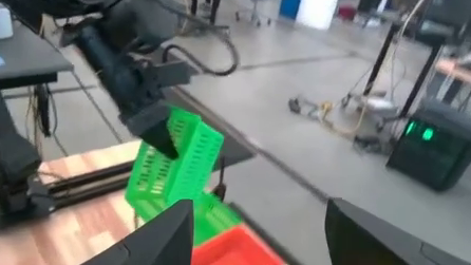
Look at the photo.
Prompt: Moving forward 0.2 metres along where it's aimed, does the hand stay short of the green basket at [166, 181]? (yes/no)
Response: Yes

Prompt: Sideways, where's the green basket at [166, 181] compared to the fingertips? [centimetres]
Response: 10.1 centimetres left

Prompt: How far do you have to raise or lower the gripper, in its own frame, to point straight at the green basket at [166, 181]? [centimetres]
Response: 15.2 centimetres down

